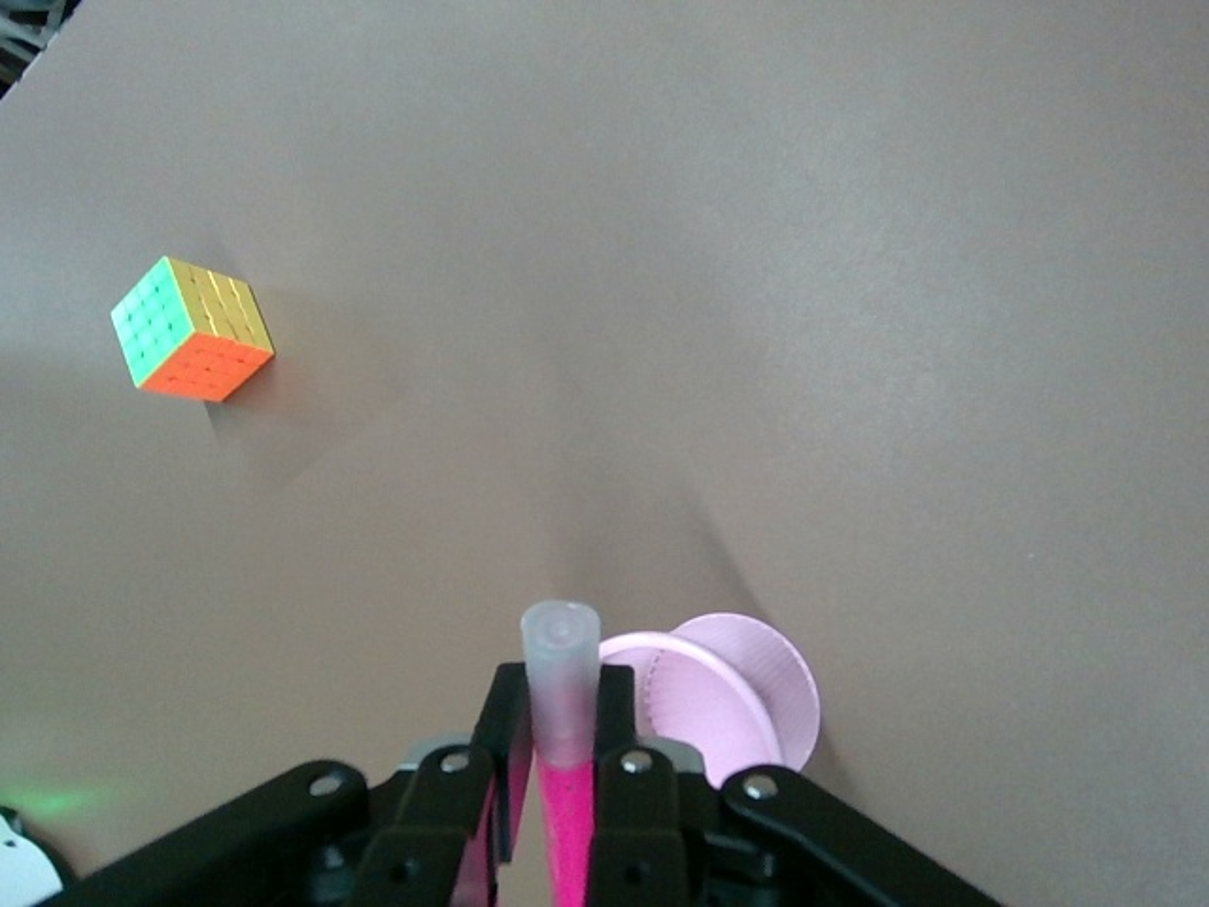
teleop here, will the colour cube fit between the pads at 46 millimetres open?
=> No
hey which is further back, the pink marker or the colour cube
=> The colour cube
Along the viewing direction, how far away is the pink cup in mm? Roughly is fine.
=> 241 millimetres
